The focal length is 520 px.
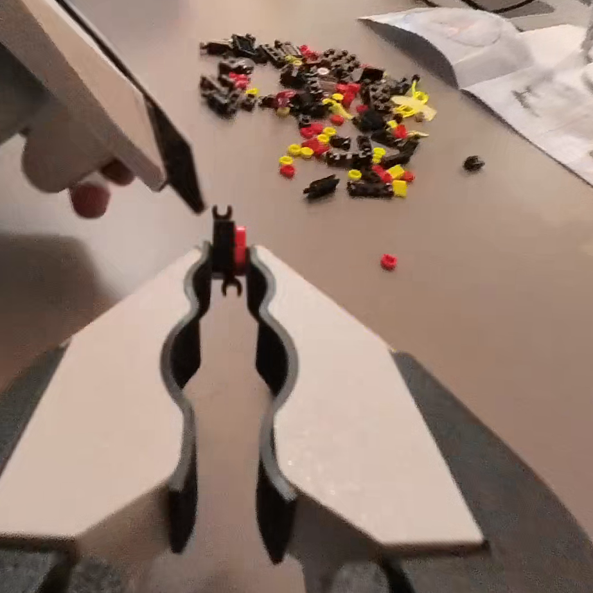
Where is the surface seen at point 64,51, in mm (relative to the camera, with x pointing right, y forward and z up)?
(-62, 131, 65)

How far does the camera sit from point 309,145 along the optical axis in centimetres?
33.5

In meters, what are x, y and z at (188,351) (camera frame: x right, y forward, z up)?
(-0.023, 0.103, -0.011)

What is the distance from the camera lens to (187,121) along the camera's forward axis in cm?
32.8

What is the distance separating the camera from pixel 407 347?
0.841ft

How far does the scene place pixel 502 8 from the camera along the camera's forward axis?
533 millimetres

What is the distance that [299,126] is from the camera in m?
0.35

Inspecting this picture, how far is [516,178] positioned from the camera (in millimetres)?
375

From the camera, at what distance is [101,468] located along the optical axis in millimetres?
69

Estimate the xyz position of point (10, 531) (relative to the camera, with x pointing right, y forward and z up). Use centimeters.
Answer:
(-3.6, 6.0, -2.9)

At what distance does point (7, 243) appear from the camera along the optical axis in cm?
23.2

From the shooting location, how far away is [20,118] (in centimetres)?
14.0
